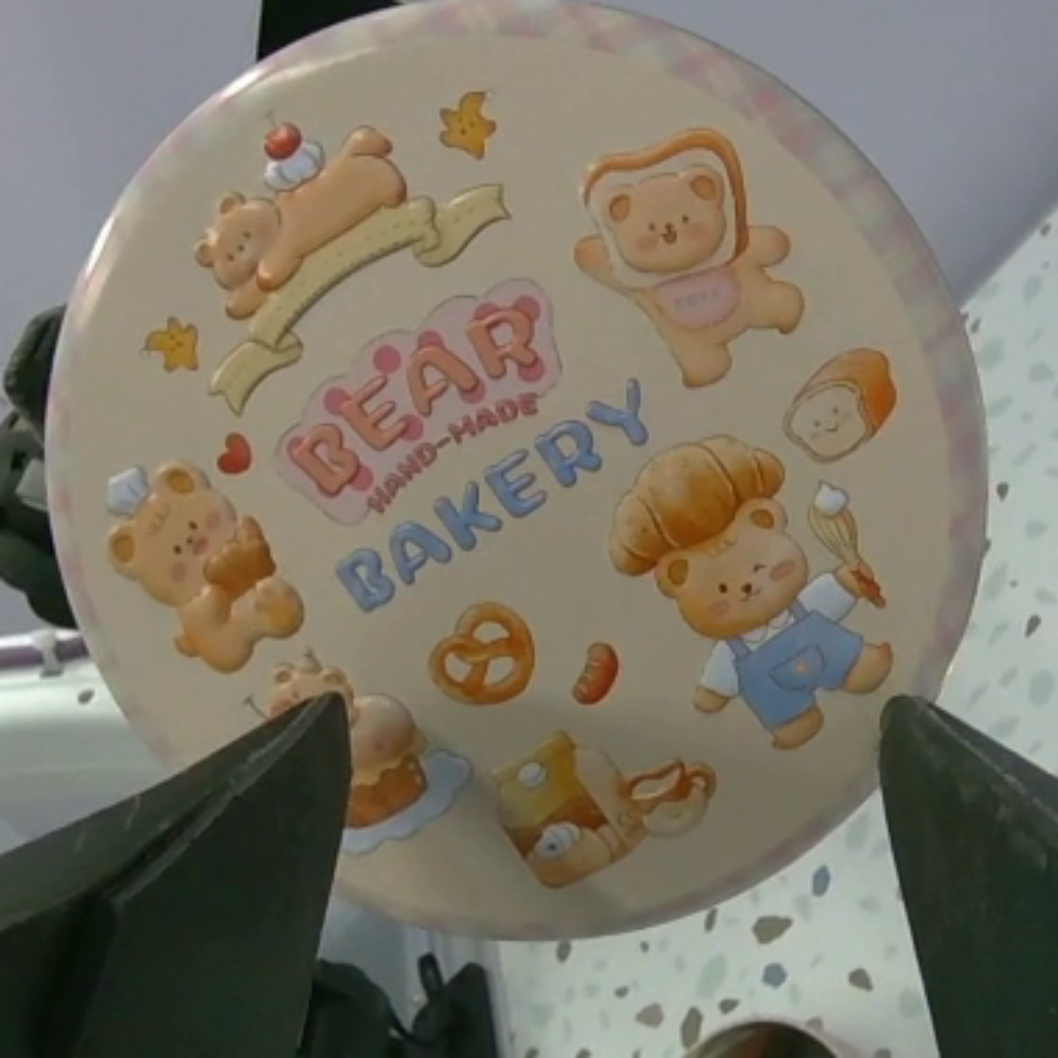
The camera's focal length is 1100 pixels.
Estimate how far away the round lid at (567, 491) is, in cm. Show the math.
Actual size ≈ 12.2 cm
Edges: (140, 173), (876, 722)
Apparent size = sqrt((876 - 140)^2 + (722 - 173)^2) = 918 px
Distance = focal length * actual size / apparent size = 1100 * 12.2 / 918 = 14.6 cm
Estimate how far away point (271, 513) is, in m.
0.149
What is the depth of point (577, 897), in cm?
15.9
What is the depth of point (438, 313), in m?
0.143
